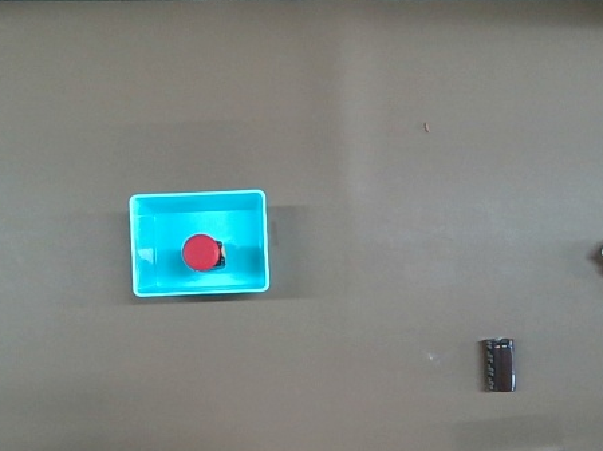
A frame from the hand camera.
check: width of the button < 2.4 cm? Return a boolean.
False
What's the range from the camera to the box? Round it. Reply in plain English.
It's roughly 61 cm from the lens.
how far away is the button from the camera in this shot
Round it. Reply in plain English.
That's 54 cm.
